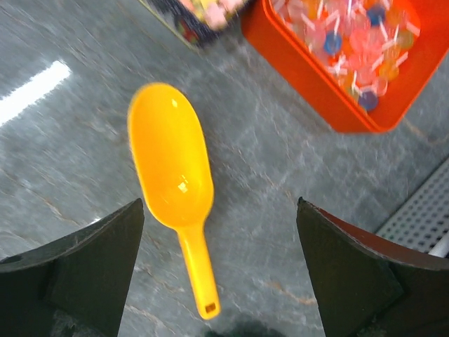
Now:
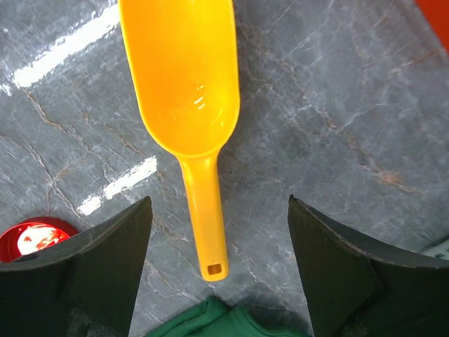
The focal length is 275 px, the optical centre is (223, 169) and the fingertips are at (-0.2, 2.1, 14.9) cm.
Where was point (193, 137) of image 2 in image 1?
[183, 213]
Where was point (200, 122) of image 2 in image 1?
[186, 199]
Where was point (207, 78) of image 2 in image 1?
[185, 168]
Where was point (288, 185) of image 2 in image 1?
[251, 231]
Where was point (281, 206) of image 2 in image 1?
[249, 248]
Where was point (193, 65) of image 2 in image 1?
[175, 163]
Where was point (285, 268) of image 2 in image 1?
[260, 295]
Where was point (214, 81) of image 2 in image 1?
[190, 168]
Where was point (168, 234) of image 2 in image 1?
[168, 288]
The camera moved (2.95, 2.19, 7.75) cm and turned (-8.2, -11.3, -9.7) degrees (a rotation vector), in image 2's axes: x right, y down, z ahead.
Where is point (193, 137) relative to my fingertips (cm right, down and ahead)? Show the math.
In image 1: (183, 213)
Lens distortion: small
Without the rotation = (183, 213) rotated by (8.2, 11.3, 9.7) degrees = (234, 170)
Disparity in x = 234 - 193 = 41 px
Pixels from centre = 234 - 223 = 11 px
Depth = (focal length · move right - pixels from centre · move ahead) / disparity = (275 · 2.95 - 11 · 7.75) / 41 = (811.25 - 85.25) / 41 = 726 / 41 = 17.7 cm
Right of the camera = (x - centre x) · depth / focal length = (193 - 223) · 17.7 / 275 = -1.9 cm
Down from the camera = (y - centre y) · depth / focal length = (137 - 169) · 17.7 / 275 = -2.1 cm
Offset = (right, down, depth) - fingertips = (-1.9, -2.1, 17.7) - (-0.2, 2.1, 14.9) = (-1.7, -4.2, 2.8) cm
Between the fingers? no
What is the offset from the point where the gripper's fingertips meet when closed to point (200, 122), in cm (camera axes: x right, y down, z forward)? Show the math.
In image 1: (186, 199)
Lens distortion: small
Without the rotation = (186, 199) rotated by (8.2, 11.3, 9.7) degrees = (239, 157)
Disparity in x = 239 - 200 = 39 px
Pixels from centre = 239 - 223 = 16 px
Depth = (focal length · move right - pixels from centre · move ahead) / disparity = (275 · 2.95 - 16 · 7.75) / 39 = (811.25 - 124) / 39 = 687.25 / 39 = 17.6 cm
Right of the camera = (x - centre x) · depth / focal length = (200 - 223) · 17.6 / 275 = -1.5 cm
Down from the camera = (y - centre y) · depth / focal length = (122 - 169) · 17.6 / 275 = -3.0 cm
Offset = (right, down, depth) - fingertips = (-1.5, -3.0, 17.6) - (-0.2, 2.1, 14.9) = (-1.3, -5.1, 2.7) cm
Between the fingers? no
